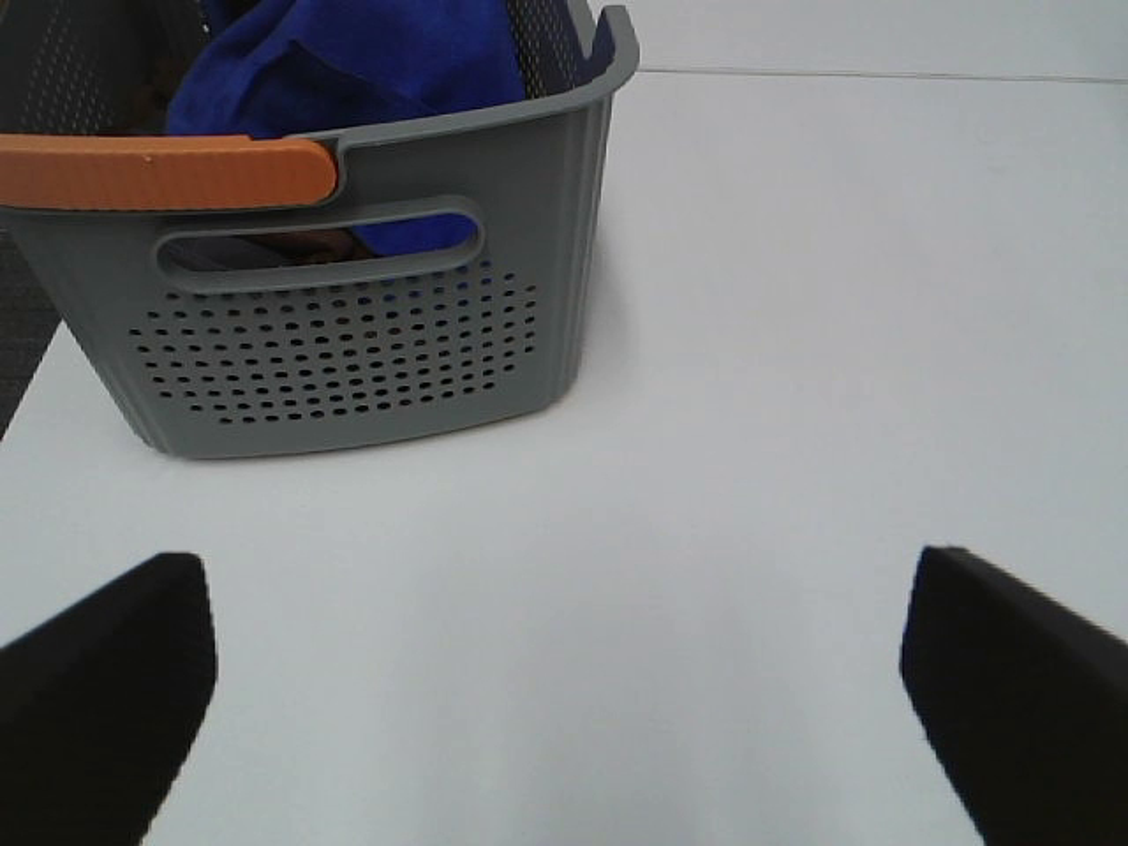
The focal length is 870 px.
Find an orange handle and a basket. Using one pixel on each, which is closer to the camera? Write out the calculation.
Orange handle: at (168, 171), depth ≈ 29.3 cm
Basket: at (353, 351), depth ≈ 38.6 cm
Comparison: 29.3 < 38.6
Closer: orange handle
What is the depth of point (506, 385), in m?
0.434
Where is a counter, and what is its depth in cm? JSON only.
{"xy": [848, 316], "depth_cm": 52.3}
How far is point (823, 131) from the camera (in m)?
0.652
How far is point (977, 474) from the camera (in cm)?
44.8
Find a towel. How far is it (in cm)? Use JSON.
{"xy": [333, 71], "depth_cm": 45.6}
